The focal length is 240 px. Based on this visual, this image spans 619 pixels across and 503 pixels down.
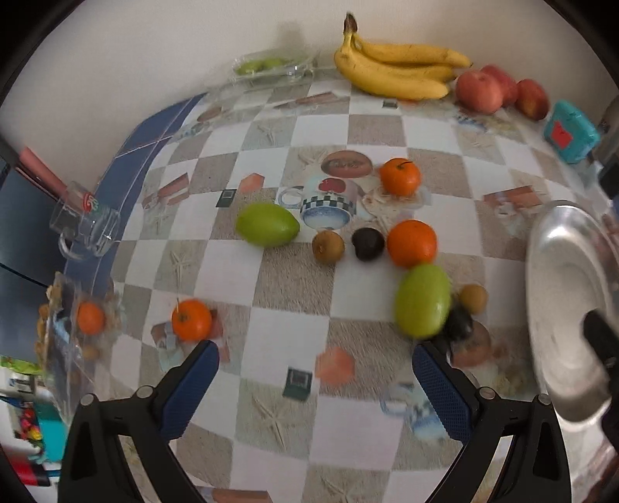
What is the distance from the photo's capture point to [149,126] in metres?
0.393

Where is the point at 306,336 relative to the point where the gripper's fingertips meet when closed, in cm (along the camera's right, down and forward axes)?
(-0.5, 1.5, 4.9)

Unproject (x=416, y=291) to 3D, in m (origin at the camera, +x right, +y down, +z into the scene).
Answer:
(0.065, 0.012, 0.141)

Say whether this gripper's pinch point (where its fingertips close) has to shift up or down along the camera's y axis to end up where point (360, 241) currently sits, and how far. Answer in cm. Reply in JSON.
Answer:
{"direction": "up", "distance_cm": 5.9}

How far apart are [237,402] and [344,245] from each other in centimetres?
15.7

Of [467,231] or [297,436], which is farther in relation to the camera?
[467,231]

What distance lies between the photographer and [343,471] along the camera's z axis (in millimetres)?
137

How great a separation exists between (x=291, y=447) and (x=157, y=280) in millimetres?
218

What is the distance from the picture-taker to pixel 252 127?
27.4cm

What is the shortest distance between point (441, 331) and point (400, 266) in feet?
0.207

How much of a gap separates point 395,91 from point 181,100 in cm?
49.1

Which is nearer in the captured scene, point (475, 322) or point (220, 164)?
point (475, 322)

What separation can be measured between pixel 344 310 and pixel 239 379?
105mm

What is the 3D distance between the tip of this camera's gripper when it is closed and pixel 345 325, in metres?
0.053

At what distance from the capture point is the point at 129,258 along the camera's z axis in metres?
0.250

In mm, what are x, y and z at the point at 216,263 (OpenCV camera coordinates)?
(-95, -9, 218)

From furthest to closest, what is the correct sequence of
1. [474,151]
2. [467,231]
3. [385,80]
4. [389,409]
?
1. [385,80]
2. [474,151]
3. [467,231]
4. [389,409]

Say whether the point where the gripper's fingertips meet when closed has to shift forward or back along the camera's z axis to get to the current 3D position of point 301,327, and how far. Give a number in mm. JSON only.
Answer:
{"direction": "forward", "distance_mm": 52}

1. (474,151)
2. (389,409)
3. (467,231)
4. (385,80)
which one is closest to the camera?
(389,409)

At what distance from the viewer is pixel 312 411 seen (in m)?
0.159

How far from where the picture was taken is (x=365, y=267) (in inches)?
7.46

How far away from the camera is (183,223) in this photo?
0.804 feet

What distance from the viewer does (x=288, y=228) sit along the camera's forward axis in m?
0.190

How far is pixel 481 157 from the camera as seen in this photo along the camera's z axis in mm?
201

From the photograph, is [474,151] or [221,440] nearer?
[221,440]

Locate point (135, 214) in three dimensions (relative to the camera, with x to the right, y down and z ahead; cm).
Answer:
(-26.7, -8.6, 27.5)

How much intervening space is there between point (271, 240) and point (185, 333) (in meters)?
0.106
